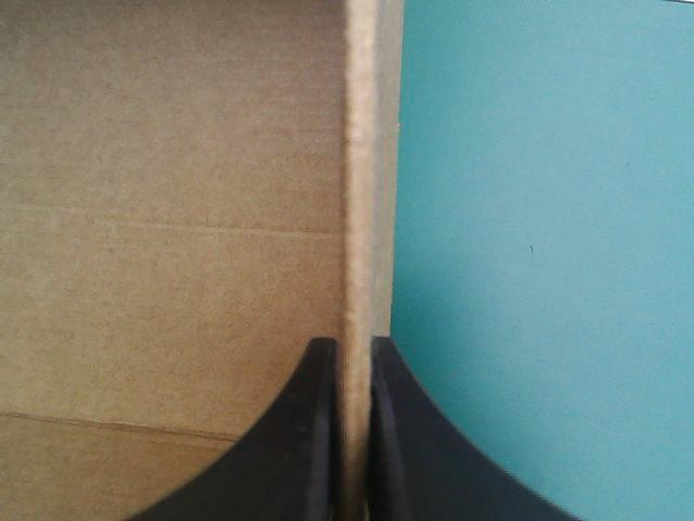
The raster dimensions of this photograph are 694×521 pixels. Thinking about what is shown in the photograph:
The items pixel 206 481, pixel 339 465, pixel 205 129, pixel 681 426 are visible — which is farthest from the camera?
pixel 681 426

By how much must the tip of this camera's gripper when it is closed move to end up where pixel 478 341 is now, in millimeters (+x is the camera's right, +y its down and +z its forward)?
(88, 39, 237)

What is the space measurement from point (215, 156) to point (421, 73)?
0.30 metres

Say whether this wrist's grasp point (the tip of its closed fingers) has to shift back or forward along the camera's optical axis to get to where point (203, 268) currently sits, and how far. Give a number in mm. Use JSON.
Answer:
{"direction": "forward", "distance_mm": 50}

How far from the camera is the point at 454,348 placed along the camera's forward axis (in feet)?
1.19

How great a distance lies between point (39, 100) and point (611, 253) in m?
0.33

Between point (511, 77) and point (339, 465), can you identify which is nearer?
point (339, 465)

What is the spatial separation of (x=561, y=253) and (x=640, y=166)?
0.08 metres

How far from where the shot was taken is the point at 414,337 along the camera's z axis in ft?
1.22

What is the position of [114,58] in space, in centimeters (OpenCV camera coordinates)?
(-7.3, -5.6, 16.9)

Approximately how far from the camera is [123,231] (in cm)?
17.1

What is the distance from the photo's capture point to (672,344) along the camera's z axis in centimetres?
33.3

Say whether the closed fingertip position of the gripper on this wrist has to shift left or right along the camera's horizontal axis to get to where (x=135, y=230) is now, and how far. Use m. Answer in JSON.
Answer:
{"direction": "left", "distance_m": 0.068}

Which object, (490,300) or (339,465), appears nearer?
(339,465)

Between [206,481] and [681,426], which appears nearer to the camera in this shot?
[206,481]

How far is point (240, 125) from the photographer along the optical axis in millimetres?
170

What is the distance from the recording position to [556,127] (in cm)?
38.9

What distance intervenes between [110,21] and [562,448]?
32.8 centimetres

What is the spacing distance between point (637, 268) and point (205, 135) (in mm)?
299

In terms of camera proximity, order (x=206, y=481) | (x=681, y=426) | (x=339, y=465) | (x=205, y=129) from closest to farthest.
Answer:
(x=206, y=481) < (x=339, y=465) < (x=205, y=129) < (x=681, y=426)

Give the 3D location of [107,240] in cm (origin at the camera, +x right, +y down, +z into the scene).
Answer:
(-7.6, 0.2, 17.2)

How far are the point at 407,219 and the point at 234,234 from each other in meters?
0.24

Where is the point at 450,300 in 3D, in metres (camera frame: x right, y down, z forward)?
(0.073, 0.045, 0.372)

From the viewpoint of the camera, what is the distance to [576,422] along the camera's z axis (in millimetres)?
333

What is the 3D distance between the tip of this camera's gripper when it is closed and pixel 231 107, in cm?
9.4

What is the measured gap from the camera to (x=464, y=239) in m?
0.38

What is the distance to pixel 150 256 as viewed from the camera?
6.77 inches
